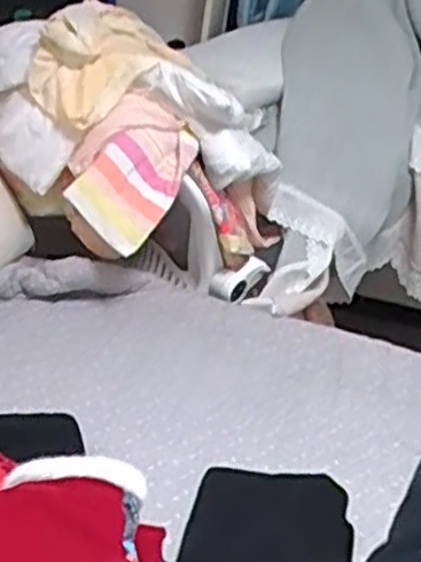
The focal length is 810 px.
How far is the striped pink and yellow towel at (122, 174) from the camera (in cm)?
191.8
